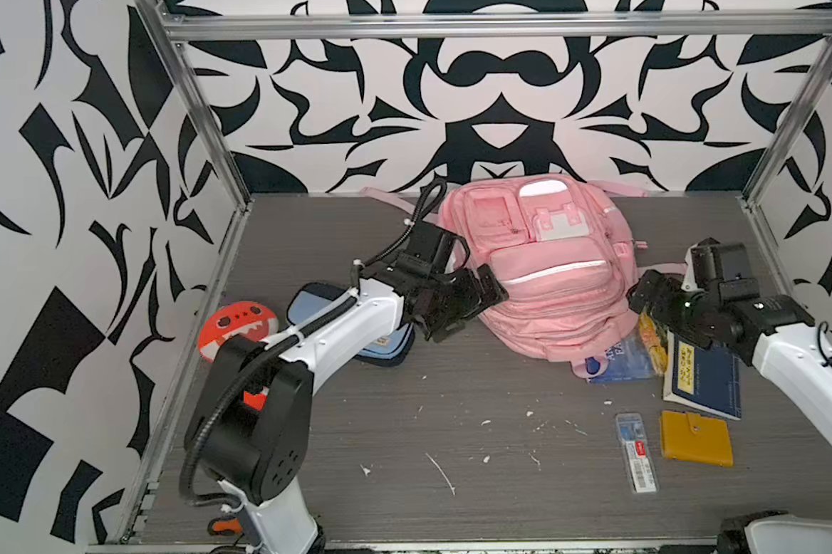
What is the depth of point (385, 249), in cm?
73.8
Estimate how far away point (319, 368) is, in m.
0.524
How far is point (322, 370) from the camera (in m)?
0.539
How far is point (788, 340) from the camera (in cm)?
56.0
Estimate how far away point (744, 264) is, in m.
0.656
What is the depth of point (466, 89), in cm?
107.8
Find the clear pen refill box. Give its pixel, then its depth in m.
(635, 449), 0.857 m
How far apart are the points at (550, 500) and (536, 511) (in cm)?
2.8
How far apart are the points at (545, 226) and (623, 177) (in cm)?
28.4
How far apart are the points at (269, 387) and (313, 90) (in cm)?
76.3
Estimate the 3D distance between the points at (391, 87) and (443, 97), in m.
0.106
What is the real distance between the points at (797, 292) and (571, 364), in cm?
55.1
